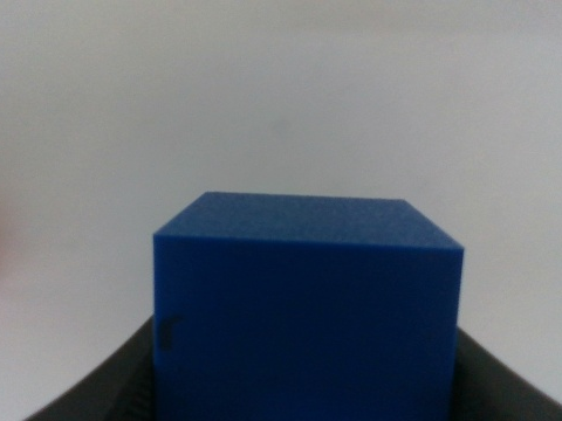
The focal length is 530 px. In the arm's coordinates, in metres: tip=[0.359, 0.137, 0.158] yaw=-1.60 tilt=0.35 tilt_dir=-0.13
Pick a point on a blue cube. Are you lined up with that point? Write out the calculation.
Blue cube: pixel (301, 316)
Spot straight below the gripper: (291, 355)
Offset right in the picture ≈ 0.000 m
Offset up in the picture ≈ 0.013 m
Picture right, in the arm's axes = (cos(yaw), sin(yaw)) = (cos(-1.60), sin(-1.60)) = (-0.029, -1.000)
Picture up, in the arm's axes = (-sin(yaw), cos(yaw)) = (1.000, -0.029)
Move = offset right × picture right + offset up × picture up = 0.000 × (-0.029, -1.000) + 0.013 × (1.000, -0.029) = (0.013, 0.000) m
New position = tip + move = (0.359, 0.137) + (0.013, 0.000) = (0.372, 0.137) m
Length of the move = √(0.013² + 0.000²) = 0.013 m
Lined up (within 0.02 m)? 0.013 < 0.02, so yes
